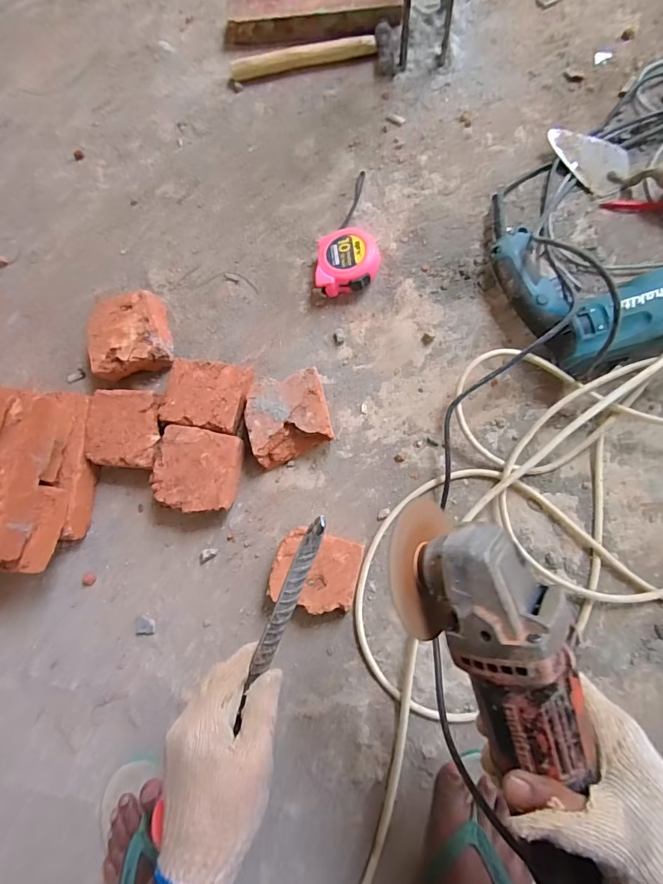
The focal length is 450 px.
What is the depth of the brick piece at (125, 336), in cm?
66.3
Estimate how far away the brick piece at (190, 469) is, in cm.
61.2
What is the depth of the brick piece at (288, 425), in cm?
61.4
